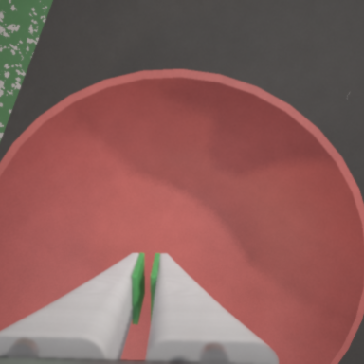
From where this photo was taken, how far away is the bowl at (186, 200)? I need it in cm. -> approx. 13.8 cm
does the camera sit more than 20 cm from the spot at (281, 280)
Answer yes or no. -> no
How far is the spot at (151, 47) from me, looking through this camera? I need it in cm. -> approx. 13.0 cm
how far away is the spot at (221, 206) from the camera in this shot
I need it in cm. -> approx. 13.9 cm
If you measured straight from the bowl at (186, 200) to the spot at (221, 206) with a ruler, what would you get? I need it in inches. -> approx. 0.8 in
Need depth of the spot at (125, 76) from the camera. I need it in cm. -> approx. 9.3 cm
